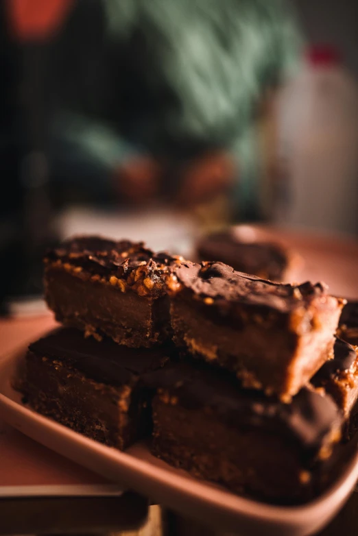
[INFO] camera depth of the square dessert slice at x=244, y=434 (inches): 7
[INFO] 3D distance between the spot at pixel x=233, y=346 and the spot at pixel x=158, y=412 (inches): 1
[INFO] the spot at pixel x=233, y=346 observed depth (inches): 7
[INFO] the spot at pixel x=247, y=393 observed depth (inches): 7
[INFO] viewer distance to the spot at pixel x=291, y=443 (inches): 6
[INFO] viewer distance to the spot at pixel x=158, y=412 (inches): 7
